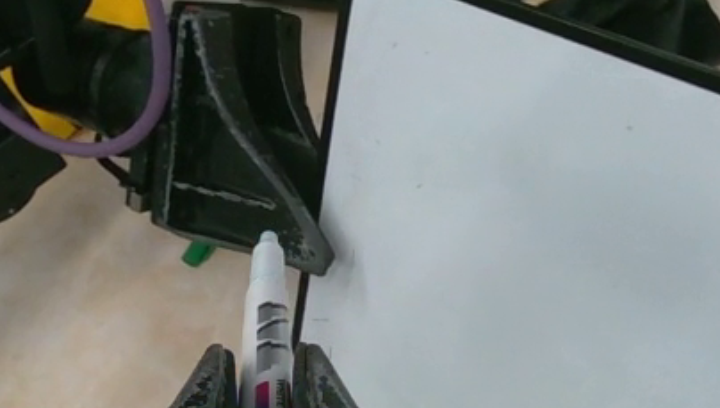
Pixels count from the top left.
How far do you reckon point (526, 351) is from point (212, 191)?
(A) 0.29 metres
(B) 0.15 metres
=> (B)
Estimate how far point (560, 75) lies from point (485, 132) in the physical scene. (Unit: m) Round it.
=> 0.04 metres
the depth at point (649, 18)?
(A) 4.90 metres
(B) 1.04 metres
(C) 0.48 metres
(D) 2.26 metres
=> (C)
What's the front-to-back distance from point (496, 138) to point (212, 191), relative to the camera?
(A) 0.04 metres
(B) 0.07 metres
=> (B)
